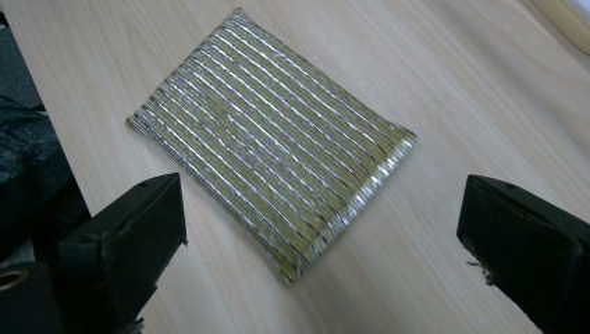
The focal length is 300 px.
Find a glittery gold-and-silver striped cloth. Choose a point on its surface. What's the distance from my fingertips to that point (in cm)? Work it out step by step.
Where the fingertips would meet: at (318, 184), depth ≈ 11.2 cm
Glittery gold-and-silver striped cloth: at (278, 142), depth ≈ 15.0 cm
Forward = object depth - fingertip depth = 15.0 - 11.2 = 3.8 cm
Right of the fingertips ≈ -1.7 cm
Down from the fingertips ≈ -1.8 cm
Distance = √(forward² + right² + down²) = √(3.8² + (-1.7)² + (-1.8)²) = 4.5 cm
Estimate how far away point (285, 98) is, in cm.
15.8
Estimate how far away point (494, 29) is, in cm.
17.4
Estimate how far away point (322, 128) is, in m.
0.151
